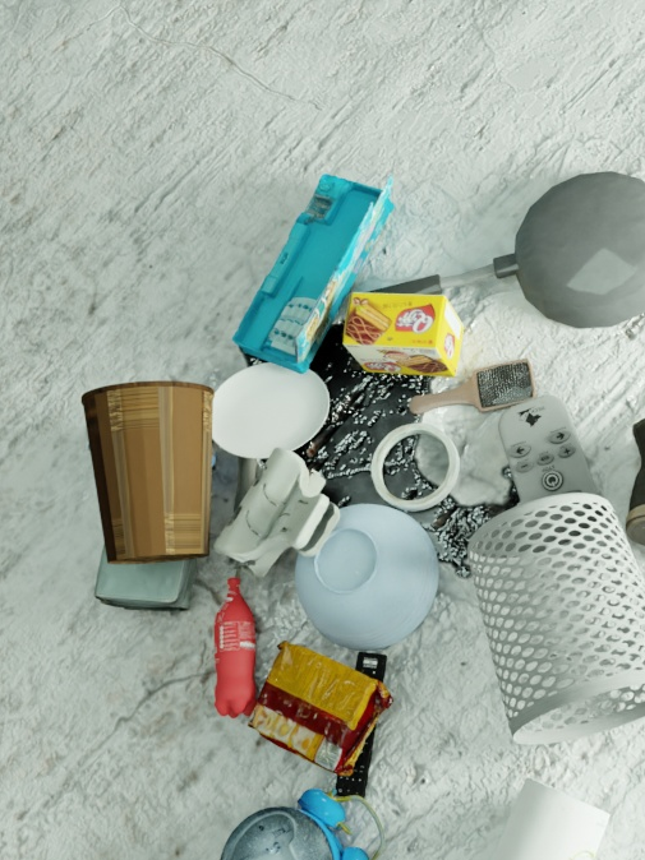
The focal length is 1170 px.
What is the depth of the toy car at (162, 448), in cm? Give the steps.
Opposite edges: (91, 448), (212, 449)
True size across the view ≈ 13.3 cm
Size in the image = √((212 - 91)² + (449 - 448)²) = 121 px
Distance from the camera = focal length × true size / size in the image = 1170 × 13.3 / 121 = 128.6 cm
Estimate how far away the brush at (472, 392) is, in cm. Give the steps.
Opposite edges: (409, 409), (533, 378)
True size across the view ≈ 13.3 cm
Size in the image = √((533 - 409)² + (409 - 378)²) = 128 px
Distance from the camera = focal length × true size / size in the image = 1170 × 13.3 / 128 = 121.6 cm
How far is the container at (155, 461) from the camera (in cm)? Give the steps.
Opposite edges: (147, 381), (147, 562)
True size across the view ≈ 18.3 cm
Size in the image = 562 - 381 = 181 px
Distance from the camera = focal length × true size / size in the image = 1170 × 18.3 / 181 = 118.3 cm
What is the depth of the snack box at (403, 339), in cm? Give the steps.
Opposite edges: (342, 334), (463, 334)
True size across the view ≈ 12.6 cm
Size in the image = 463 - 342 = 121 px
Distance from the camera = focal length × true size / size in the image = 1170 × 12.6 / 121 = 121.8 cm
